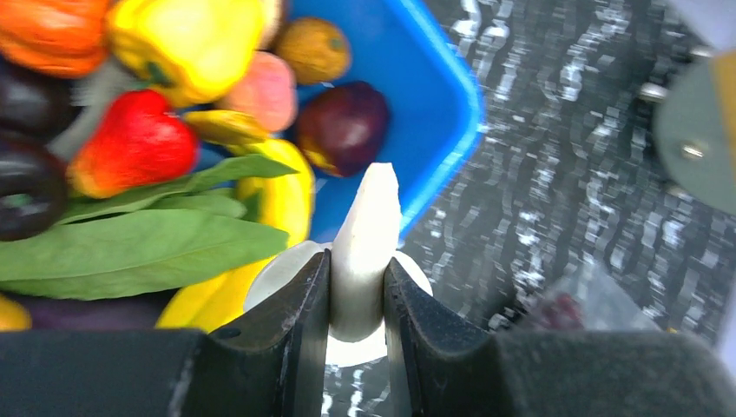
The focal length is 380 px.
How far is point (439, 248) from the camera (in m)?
0.416
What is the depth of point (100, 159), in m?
0.223
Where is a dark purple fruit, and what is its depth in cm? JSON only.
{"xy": [344, 117], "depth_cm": 28.4}
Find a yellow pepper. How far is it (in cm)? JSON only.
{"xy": [185, 43], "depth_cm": 21.2}
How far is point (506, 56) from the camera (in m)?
0.425
